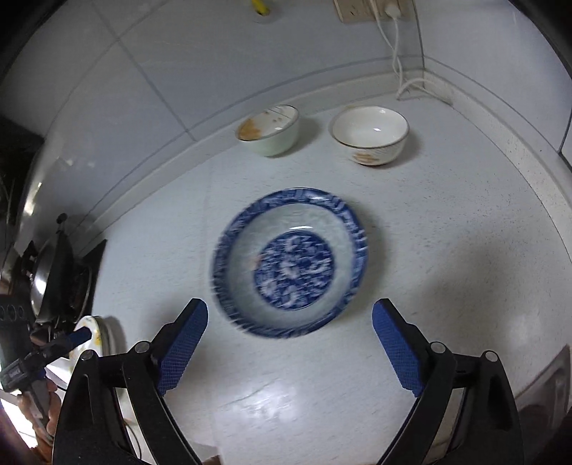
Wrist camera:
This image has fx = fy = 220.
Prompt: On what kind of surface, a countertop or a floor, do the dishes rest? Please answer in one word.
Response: Countertop

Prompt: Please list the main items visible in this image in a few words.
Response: Patterned plate, two bowls, gripper fingers, power outlet, cables

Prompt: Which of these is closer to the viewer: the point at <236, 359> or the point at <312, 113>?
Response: the point at <236, 359>

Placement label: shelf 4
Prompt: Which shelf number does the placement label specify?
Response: The placement label specifies shelf 4.

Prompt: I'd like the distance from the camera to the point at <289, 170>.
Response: 35.4 cm

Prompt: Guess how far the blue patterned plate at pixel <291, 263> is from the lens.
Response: 25.8 cm

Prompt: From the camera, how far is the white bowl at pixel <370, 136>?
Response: 33.5 cm

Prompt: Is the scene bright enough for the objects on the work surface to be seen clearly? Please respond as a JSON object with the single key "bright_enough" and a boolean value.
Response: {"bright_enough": true}

